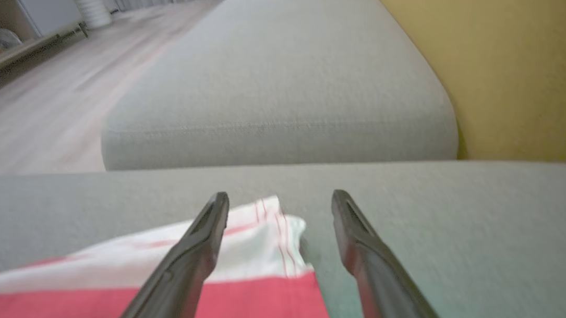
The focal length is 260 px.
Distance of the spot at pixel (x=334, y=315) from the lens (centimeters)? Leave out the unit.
12.6
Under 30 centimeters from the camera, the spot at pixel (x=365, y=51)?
No.
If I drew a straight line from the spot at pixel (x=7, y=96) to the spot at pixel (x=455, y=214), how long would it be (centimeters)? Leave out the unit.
235.0
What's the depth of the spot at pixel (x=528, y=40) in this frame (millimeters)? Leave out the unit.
274
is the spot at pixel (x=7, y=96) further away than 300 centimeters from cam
No.
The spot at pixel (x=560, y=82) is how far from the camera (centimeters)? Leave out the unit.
25.7
